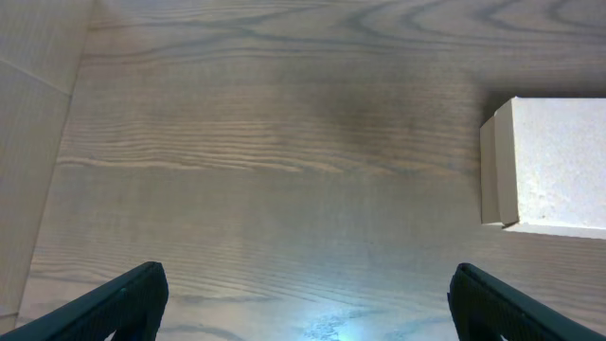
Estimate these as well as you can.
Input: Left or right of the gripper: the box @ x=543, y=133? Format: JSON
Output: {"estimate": "right"}
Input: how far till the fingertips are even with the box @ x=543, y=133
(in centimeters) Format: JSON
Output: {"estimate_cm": 23.2}
